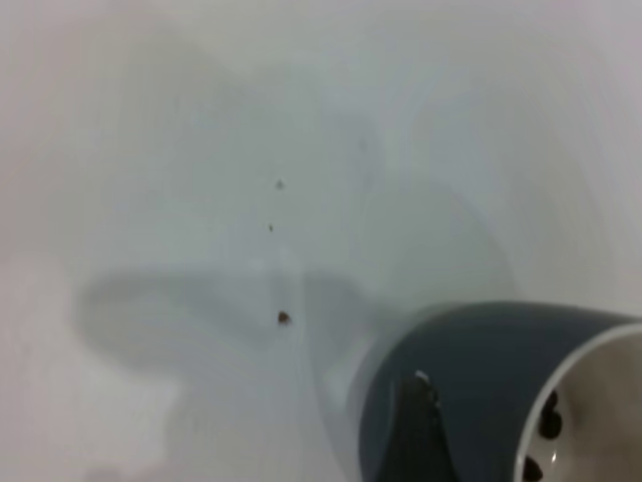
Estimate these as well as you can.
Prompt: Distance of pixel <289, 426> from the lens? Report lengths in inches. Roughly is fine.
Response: 8 in

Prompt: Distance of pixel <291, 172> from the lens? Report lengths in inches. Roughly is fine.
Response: 9 in

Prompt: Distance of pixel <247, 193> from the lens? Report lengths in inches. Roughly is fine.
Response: 9 in

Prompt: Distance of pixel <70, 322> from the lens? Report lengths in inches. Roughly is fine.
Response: 8 in

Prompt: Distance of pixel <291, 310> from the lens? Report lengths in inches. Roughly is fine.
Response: 9 in

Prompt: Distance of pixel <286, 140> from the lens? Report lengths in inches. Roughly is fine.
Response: 9 in

